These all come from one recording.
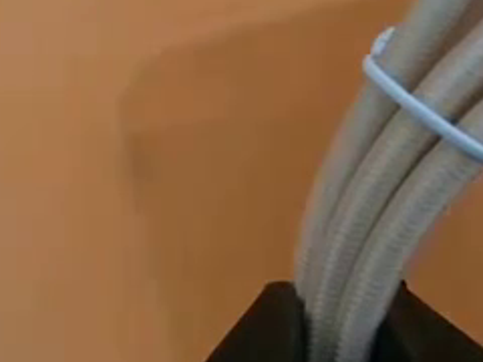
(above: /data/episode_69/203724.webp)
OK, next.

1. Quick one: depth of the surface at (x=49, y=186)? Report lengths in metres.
0.148 metres.
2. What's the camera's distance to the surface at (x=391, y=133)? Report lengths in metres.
0.084 metres.
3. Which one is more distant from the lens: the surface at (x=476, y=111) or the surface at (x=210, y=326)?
The surface at (x=210, y=326).
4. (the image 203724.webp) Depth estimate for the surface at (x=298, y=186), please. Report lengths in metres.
0.142 metres.
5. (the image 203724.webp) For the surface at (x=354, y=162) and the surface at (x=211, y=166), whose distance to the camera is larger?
The surface at (x=211, y=166).
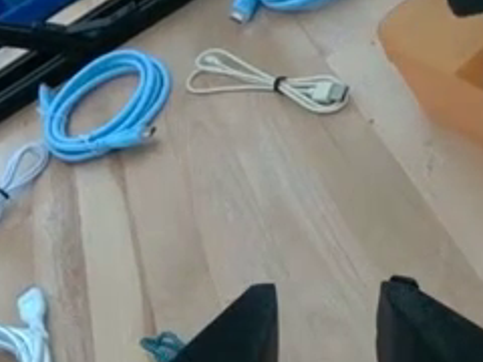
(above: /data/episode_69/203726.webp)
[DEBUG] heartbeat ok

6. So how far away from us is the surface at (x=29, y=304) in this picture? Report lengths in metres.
0.482 metres.
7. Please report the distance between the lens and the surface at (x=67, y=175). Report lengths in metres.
0.589 metres.
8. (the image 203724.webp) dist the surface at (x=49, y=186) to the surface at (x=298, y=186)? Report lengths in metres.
0.056 metres.
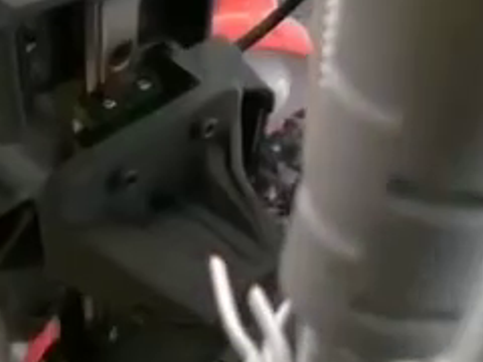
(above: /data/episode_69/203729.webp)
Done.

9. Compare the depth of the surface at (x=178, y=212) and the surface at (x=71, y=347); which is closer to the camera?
The surface at (x=178, y=212).
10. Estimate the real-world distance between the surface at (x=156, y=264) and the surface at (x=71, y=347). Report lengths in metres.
0.080 metres.
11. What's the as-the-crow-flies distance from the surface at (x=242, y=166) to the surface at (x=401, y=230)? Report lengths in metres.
0.116 metres.
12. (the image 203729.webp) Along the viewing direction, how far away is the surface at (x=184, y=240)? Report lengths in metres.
0.146 metres.
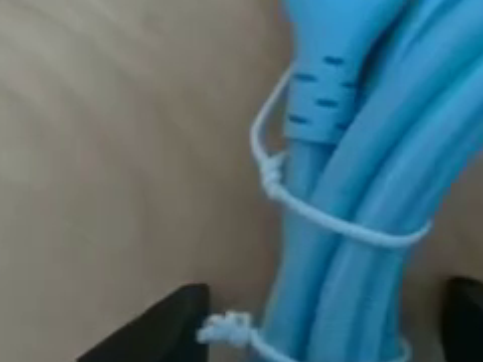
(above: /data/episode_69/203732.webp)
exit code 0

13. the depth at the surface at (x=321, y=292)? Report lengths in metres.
0.091 metres.
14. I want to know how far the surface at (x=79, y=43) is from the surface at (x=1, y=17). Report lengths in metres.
0.013 metres.
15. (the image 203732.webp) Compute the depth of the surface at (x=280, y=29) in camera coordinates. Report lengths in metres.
0.100 metres.
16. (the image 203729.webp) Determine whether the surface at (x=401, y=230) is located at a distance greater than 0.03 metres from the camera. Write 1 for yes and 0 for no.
1
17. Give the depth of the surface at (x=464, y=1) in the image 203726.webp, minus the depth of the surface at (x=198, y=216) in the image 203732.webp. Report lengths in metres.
0.194 metres.
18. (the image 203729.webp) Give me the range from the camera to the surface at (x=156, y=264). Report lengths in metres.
0.137 metres.
